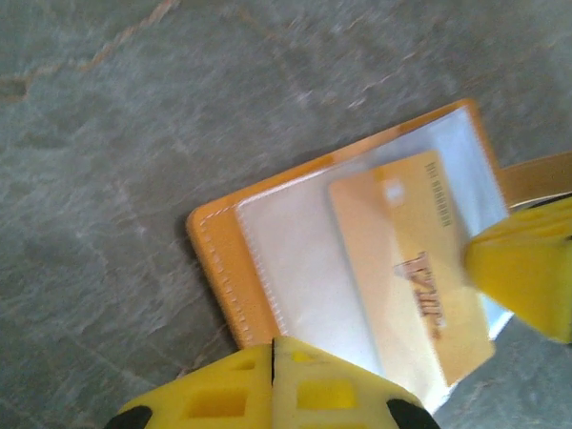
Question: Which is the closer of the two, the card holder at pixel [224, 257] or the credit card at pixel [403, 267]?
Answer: card holder

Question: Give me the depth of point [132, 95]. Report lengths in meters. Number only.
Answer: 0.101

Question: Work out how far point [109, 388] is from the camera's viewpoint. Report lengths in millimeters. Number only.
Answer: 86

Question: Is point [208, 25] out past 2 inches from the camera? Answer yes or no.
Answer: Yes.

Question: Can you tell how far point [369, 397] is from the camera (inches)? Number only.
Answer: 2.5

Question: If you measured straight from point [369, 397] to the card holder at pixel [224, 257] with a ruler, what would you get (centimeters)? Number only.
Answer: 5.4

